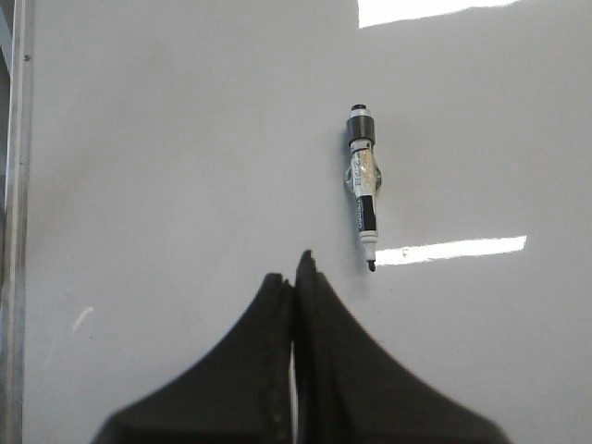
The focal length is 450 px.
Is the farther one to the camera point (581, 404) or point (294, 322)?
point (581, 404)

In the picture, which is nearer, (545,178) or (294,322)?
(294,322)

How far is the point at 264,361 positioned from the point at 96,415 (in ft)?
1.17

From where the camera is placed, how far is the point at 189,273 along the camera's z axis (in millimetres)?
381

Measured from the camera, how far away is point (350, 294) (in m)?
0.36

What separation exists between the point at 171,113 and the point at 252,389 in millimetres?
380

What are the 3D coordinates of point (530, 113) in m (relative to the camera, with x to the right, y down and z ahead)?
(0.196, -0.074, 0.383)

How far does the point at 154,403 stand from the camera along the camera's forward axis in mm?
60

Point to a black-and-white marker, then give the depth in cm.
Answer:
(363, 187), 35.5 cm

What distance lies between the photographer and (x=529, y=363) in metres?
0.34

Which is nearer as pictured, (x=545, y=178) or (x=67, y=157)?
(x=545, y=178)

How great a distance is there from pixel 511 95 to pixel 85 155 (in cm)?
37.7

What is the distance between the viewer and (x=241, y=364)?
2.96 inches

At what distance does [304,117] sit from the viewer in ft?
1.32

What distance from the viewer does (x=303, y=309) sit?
10.8 cm

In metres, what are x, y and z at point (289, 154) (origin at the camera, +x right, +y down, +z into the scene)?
(-0.006, -0.041, 0.395)

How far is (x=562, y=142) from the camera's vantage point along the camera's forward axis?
1.230ft

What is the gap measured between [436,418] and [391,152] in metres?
0.34

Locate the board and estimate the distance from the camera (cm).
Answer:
(185, 166), 40.2 cm
